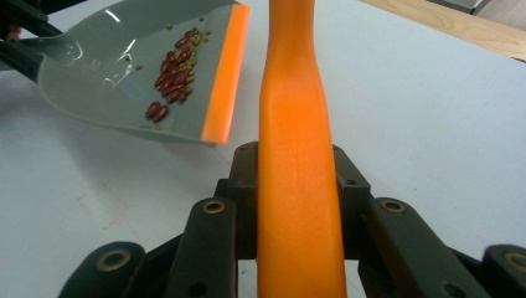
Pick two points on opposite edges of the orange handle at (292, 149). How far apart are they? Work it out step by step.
Real size ≈ 2.3 cm
Edges: (258, 149), (331, 149)
Apparent size = 331 - 258 = 73 px
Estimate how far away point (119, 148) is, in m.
0.26
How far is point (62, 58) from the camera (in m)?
0.23
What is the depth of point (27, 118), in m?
0.29
